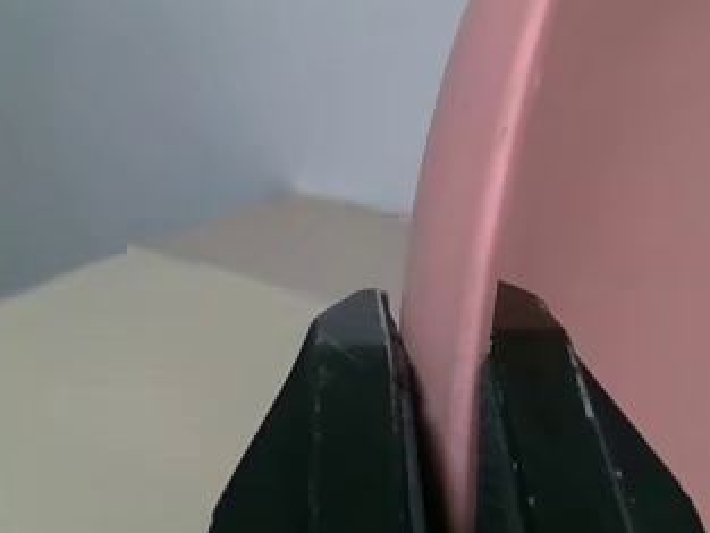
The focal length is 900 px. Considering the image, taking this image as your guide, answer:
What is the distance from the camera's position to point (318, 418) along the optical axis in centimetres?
6.7

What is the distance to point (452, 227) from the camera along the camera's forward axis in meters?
0.073

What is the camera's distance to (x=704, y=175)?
0.496 feet

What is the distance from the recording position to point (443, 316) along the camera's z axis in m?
0.072
